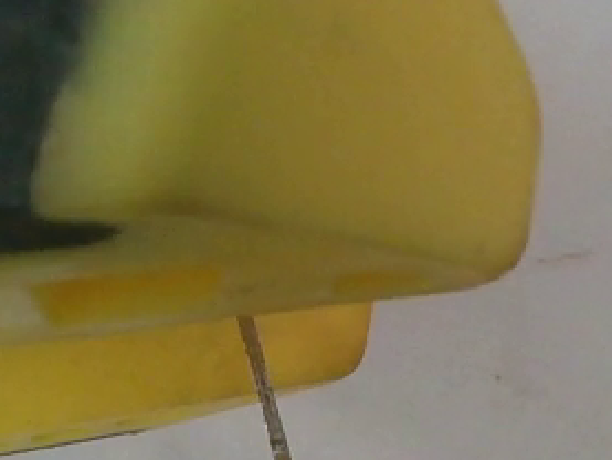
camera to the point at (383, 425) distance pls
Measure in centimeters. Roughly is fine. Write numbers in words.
Twenty-five centimetres

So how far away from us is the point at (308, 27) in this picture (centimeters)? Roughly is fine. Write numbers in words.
Four centimetres

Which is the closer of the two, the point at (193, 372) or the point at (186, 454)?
The point at (193, 372)

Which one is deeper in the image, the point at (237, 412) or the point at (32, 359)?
The point at (237, 412)

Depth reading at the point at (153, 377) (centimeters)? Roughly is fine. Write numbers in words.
Eleven centimetres

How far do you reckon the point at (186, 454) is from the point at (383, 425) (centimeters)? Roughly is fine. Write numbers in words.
Six centimetres

